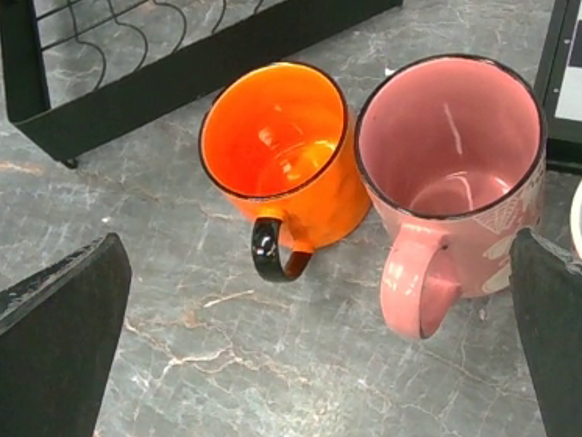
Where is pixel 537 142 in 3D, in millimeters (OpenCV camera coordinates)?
(107, -33, 285)

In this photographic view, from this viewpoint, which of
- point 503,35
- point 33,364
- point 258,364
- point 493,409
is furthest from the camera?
point 503,35

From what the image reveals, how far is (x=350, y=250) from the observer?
1.382 feet

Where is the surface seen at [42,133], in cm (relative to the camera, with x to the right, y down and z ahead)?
(-16.7, -5.8, 46.0)

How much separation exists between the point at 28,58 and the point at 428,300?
15.21 inches

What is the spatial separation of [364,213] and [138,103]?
6.92 inches

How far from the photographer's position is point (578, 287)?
109mm

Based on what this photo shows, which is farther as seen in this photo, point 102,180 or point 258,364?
point 102,180

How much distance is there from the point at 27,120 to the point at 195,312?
6.61 inches

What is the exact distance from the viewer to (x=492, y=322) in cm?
37.6

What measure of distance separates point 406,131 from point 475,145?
1.94 inches

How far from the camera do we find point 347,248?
42.2cm

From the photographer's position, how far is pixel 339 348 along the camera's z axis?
39.7 cm

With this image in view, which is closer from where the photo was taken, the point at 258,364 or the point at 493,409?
the point at 493,409

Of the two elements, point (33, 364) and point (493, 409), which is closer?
point (33, 364)

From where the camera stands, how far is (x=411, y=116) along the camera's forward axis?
1.119 ft

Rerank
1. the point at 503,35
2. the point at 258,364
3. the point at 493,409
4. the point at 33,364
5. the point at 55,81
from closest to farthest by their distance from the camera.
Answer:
the point at 33,364
the point at 493,409
the point at 258,364
the point at 503,35
the point at 55,81

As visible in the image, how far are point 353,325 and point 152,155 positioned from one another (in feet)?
0.668

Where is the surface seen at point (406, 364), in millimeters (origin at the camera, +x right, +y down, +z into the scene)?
(65, 81, 382)

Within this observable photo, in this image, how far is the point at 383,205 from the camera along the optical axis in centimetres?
30.2

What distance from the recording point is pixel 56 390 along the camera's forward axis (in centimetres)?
11.4

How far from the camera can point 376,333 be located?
1.295ft

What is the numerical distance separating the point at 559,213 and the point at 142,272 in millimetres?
269
